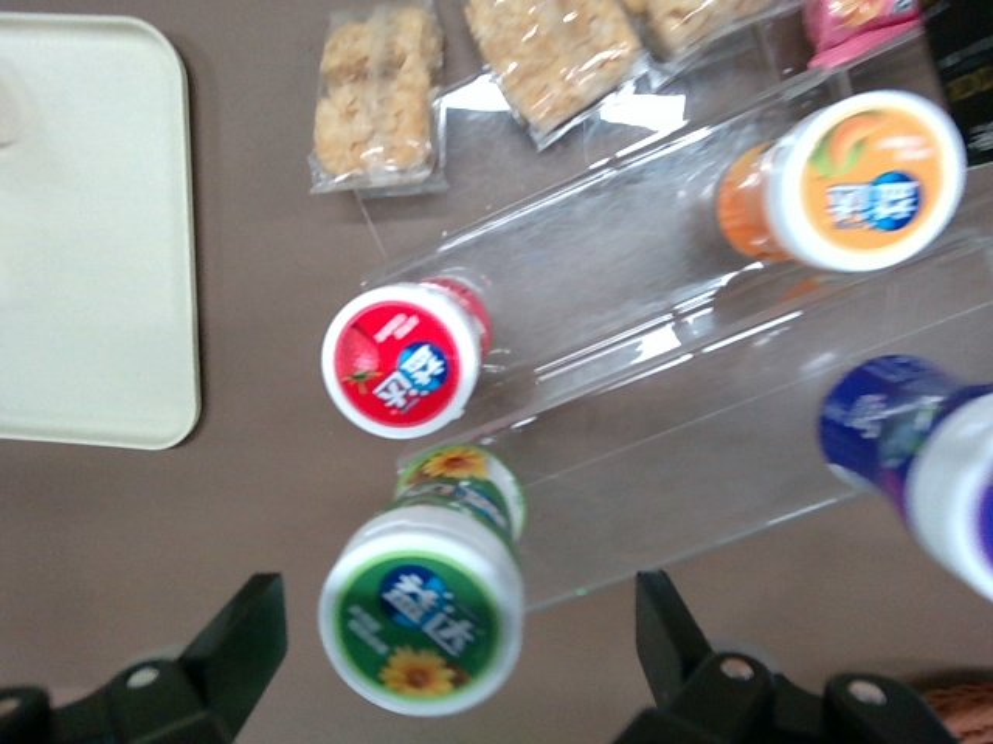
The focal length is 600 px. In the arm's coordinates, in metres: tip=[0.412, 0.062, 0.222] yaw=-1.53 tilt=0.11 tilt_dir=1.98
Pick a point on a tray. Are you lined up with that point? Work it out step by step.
Tray: at (98, 303)
Going straight down, the gripper lands at: (465, 578)
Gap right in the image ≈ -0.280 m
Gap up in the image ≈ 0.063 m
Image right, in the arm's axes = (cos(yaw), sin(yaw)) = (cos(-1.53), sin(-1.53)) = (0.041, -0.999)
Image up, in the arm's axes = (-sin(yaw), cos(yaw)) = (0.999, 0.041)
Move = gap right * image right + gap up * image up = -0.280 * (0.041, -0.999) + 0.063 * (0.999, 0.041) = (0.051, 0.282) m
Goal = tip + move = (0.412, 0.062) + (0.051, 0.282) = (0.463, 0.344) m
Length of the move = sqrt(0.051^2 + 0.282^2) = 0.287 m
Lined up (within 0.02 m)? 0.287 >= 0.02, so no
